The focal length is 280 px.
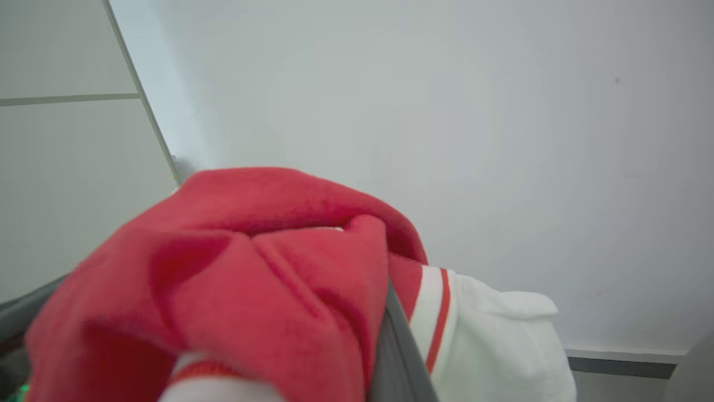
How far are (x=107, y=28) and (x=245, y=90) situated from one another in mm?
295

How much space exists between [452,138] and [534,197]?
0.616ft

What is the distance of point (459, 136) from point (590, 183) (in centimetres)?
23.3

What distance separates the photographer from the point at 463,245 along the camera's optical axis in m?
0.612

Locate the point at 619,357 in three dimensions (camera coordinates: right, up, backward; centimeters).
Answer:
(53.7, -27.3, -53.2)

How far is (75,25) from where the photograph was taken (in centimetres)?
42.4

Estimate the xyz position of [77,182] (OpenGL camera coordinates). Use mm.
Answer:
(-542, 81, -512)

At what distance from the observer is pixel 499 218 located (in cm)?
54.9

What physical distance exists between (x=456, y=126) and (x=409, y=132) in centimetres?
9.3

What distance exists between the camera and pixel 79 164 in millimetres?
509

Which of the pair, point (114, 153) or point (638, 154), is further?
point (114, 153)

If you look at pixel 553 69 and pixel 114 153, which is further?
pixel 114 153

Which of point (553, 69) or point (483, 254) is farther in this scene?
point (483, 254)

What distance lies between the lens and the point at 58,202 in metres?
0.460

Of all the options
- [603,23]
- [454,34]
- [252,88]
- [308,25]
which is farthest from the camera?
[252,88]

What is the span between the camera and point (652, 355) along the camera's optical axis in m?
0.503

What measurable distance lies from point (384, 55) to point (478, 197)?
1.099ft

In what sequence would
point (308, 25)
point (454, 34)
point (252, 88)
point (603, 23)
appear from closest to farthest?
point (603, 23) < point (454, 34) < point (308, 25) < point (252, 88)

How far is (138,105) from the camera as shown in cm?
62.6

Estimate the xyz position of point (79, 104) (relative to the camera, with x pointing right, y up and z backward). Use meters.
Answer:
(-0.510, 0.220, -0.479)

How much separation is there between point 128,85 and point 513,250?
0.894 meters

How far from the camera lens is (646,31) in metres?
0.345

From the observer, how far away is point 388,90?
55.1cm
